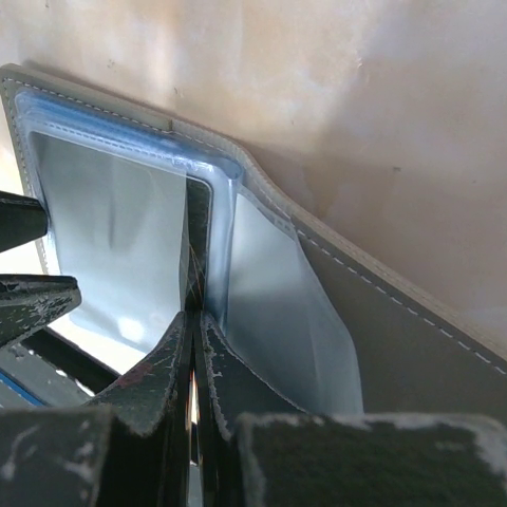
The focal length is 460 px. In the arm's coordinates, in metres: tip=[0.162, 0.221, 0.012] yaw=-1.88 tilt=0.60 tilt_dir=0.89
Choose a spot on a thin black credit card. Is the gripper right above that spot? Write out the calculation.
Thin black credit card: pixel (194, 238)
Going straight down, the gripper lands at: (202, 311)
Gap right in the image ≈ 0.002 m
Gap up in the image ≈ 0.036 m
Image right, in the arm's axes = (cos(yaw), sin(yaw)) = (cos(-1.88), sin(-1.88)) = (-0.304, -0.953)
Image up, in the arm's axes = (-sin(yaw), cos(yaw)) = (0.953, -0.304)
Move = gap right × image right + gap up × image up = 0.002 × (-0.304, -0.953) + 0.036 × (0.953, -0.304) = (0.034, -0.013) m
Target = tip + move = (0.162, 0.221) + (0.034, -0.013) = (0.196, 0.208) m
Distance to move = √(0.034² + (-0.013)²) = 0.036 m
Lined up (within 0.02 m)? 0.036 ≥ 0.02, so no
